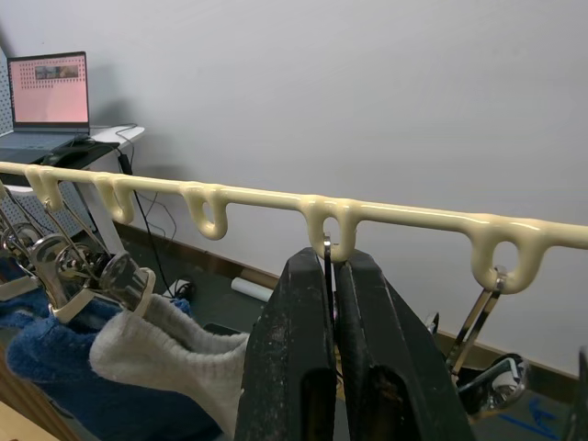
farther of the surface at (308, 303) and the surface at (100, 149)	The surface at (100, 149)
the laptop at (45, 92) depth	102.9 cm
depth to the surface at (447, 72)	61.4 cm
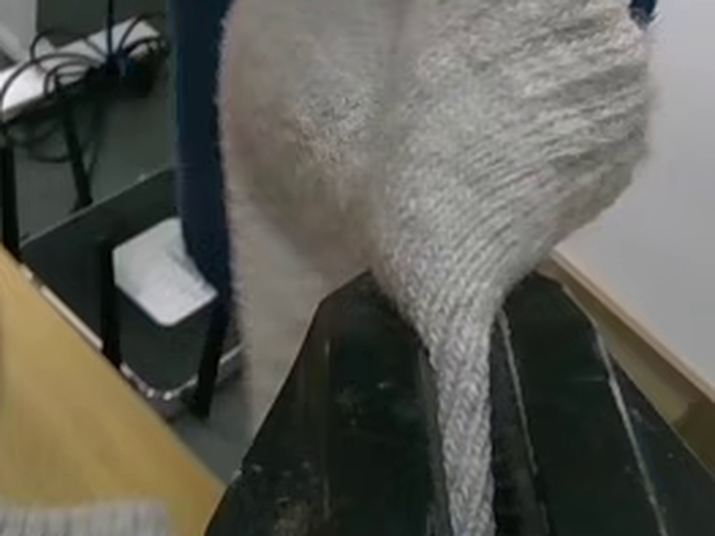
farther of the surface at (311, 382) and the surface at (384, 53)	The surface at (384, 53)
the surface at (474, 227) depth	7.5 cm
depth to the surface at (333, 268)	9.7 cm
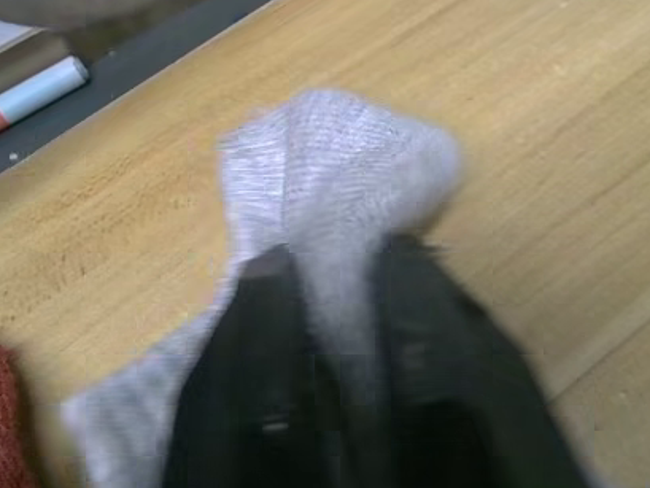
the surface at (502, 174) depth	11.9 cm
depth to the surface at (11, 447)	9.8 cm
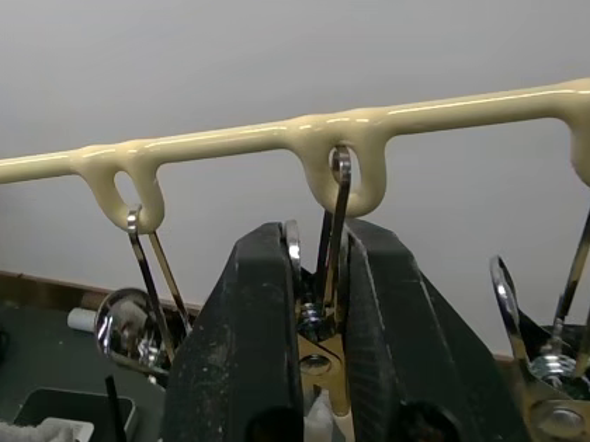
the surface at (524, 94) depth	9.4 cm
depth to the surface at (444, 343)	6.9 cm
